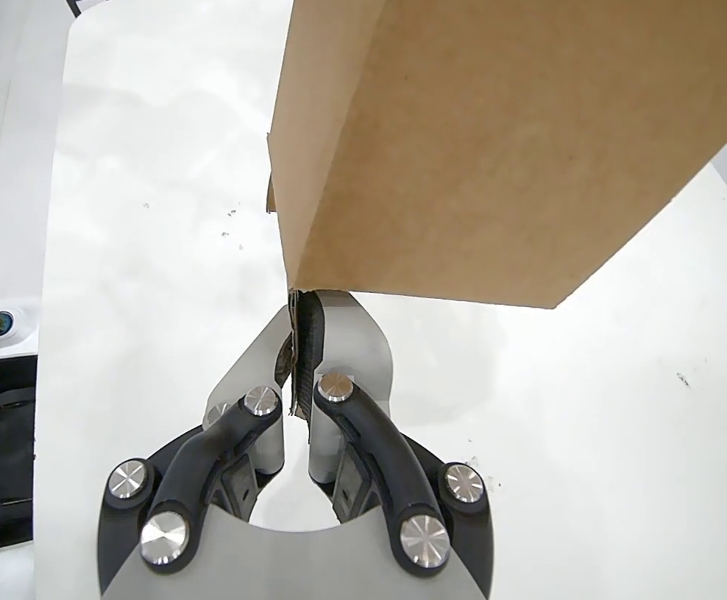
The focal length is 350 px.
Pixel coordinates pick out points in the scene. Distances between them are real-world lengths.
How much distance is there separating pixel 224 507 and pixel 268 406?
0.88 inches

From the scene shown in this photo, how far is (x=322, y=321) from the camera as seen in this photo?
0.106m

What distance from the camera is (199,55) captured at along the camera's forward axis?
350 millimetres

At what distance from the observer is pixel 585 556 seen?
22.1 cm

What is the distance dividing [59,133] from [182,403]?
30.1 centimetres

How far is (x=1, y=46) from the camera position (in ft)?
3.719

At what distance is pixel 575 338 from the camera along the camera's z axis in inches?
10.71

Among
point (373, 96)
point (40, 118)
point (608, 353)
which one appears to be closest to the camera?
point (373, 96)

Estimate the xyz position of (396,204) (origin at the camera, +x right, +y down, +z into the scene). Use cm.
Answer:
(0.6, -2.1, 8.1)

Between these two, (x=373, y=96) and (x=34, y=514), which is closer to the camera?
(x=373, y=96)

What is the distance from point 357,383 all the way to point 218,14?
0.480m

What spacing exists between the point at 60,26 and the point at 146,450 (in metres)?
1.890

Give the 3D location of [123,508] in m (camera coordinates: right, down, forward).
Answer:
(-0.047, 0.041, 0.061)

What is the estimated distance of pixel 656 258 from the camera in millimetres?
303

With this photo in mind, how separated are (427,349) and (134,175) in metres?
0.294

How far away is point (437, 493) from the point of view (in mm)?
75

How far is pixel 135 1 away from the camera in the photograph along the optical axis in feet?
1.241

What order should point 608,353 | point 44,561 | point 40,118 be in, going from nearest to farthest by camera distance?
point 44,561, point 608,353, point 40,118

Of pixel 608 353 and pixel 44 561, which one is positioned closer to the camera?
pixel 44 561

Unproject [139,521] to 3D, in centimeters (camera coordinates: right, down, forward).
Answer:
(-4.3, 4.2, 6.0)

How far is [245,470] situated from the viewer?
0.256ft

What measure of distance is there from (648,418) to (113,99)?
53.6cm

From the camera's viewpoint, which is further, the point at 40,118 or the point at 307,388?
the point at 40,118
